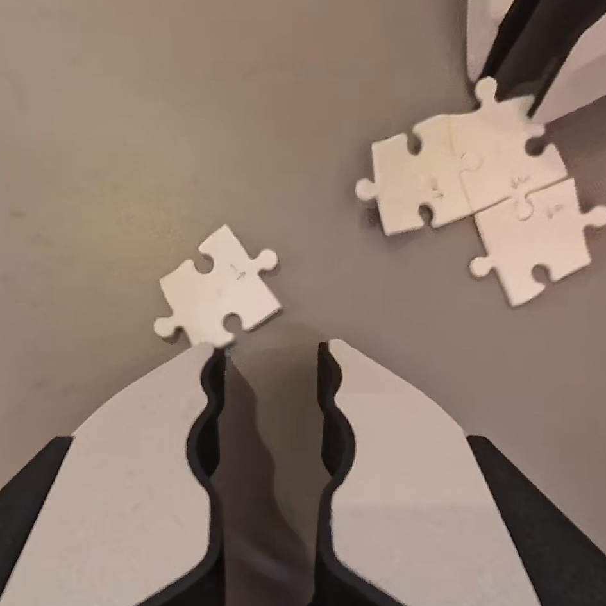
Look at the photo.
Measured from the camera, the spot at column 392, row 123 is 16.3 centimeters away.
The image puts the spot at column 44, row 336 at a depth of 14.5 centimeters.
The real-world distance between the spot at column 59, row 154 and the spot at column 44, row 336 is approximately 5.3 centimeters.
Of the spot at column 323, row 521 and the spot at column 44, row 167, the camera is farther from the spot at column 44, row 167.
